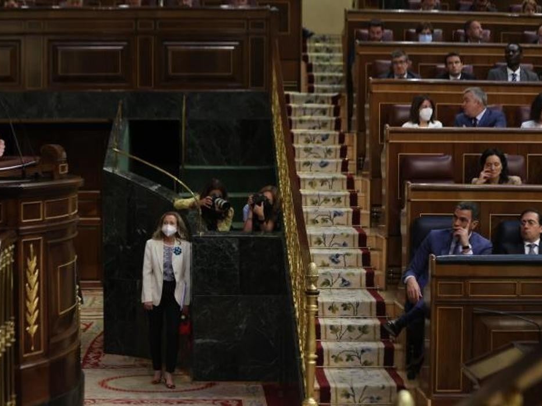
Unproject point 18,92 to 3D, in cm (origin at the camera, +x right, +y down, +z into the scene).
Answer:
(-228, -100, 912)

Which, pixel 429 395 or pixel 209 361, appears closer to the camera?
pixel 429 395

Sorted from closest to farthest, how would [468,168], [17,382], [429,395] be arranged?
[17,382] < [429,395] < [468,168]

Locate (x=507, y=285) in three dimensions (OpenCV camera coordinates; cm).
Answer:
(115, 40, 493)

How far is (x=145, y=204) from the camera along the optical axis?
7.40 m

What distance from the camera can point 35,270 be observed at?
13.3ft

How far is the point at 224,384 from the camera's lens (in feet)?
22.8

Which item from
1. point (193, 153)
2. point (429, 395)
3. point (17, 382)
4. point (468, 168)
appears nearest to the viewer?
point (17, 382)

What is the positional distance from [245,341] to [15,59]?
12.6ft

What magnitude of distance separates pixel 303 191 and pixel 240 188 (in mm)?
1411

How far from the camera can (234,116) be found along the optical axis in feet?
29.7

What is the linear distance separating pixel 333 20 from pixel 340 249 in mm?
7075

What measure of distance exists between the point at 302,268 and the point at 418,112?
1.84 meters

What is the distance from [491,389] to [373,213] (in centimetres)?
548

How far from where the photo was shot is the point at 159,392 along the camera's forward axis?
21.5 feet

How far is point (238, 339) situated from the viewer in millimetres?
6888

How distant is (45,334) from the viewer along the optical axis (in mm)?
4143

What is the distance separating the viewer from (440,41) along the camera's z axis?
10.0m

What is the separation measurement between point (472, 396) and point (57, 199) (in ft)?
8.93

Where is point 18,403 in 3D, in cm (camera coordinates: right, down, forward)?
(-101, 80, 402)

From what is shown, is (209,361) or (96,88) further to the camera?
(96,88)

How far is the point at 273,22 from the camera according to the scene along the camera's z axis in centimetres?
913

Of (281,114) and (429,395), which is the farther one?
(281,114)
